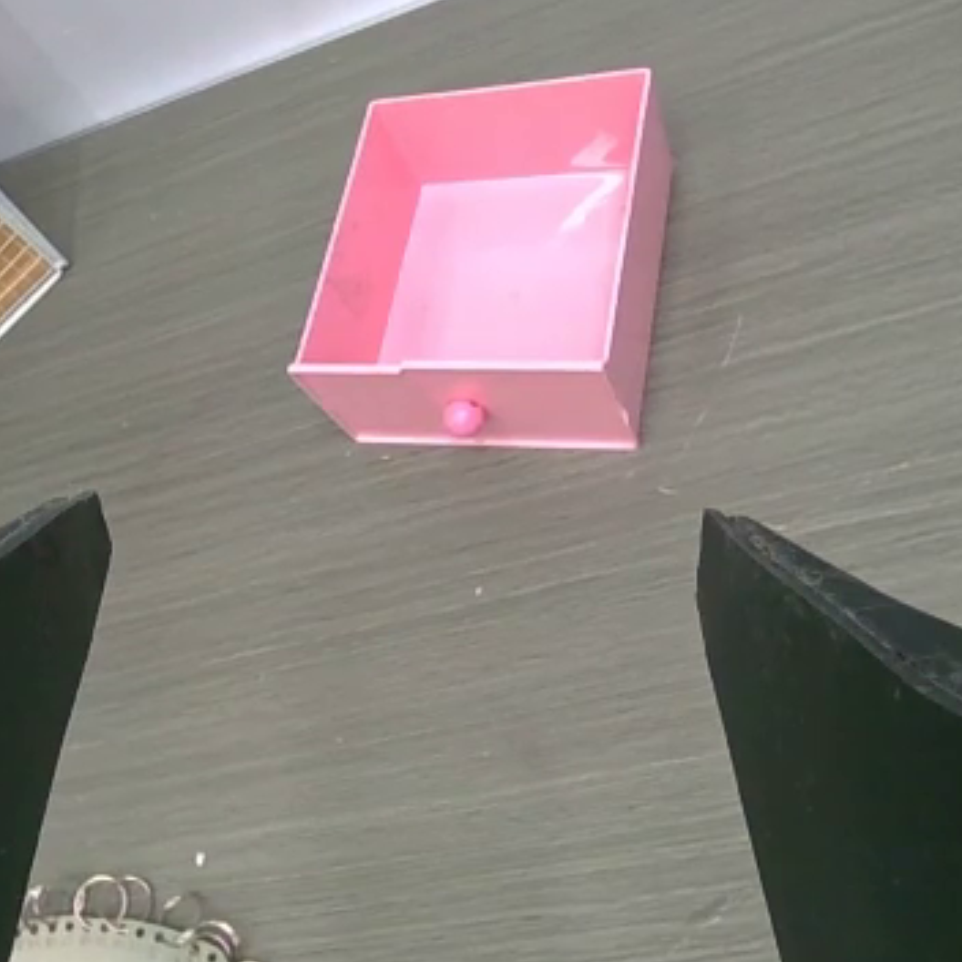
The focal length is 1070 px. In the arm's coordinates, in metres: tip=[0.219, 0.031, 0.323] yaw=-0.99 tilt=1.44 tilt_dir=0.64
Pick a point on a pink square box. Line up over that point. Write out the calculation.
Pink square box: pixel (485, 293)
Where the gripper would land: (737, 866)
Gap right in the picture ≈ -0.086 m
Gap up in the picture ≈ 0.284 m
Picture right, in the arm's axes = (cos(yaw), sin(yaw)) = (cos(-0.99), sin(-0.99)) = (0.549, -0.836)
Picture up, in the arm's axes = (-sin(yaw), cos(yaw)) = (0.836, 0.549)
Move = gap right · picture right + gap up · picture up = -0.086 · (0.549, -0.836) + 0.284 · (0.836, 0.549) = (0.190, 0.228) m
Goal = tip + move = (0.219, 0.031) + (0.190, 0.228) = (0.409, 0.259) m
Length of the move = √(0.190² + 0.228²) = 0.297 m
Already lined up (within 0.02 m)? 0.297 ≥ 0.02, so no
